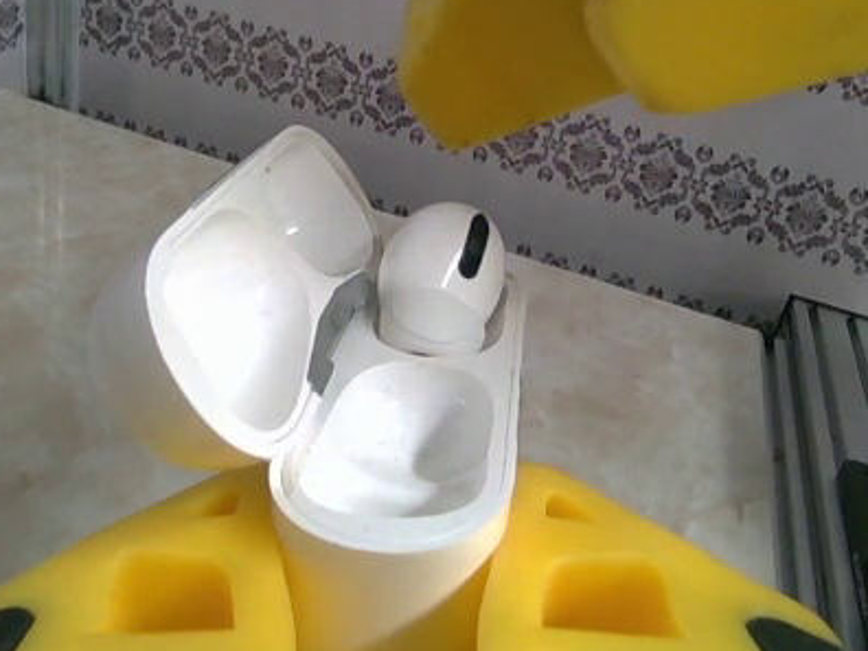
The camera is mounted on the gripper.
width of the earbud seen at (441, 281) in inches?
About 0.6 in, judging by the image.
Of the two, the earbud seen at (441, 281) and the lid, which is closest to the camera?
The lid is nearer.
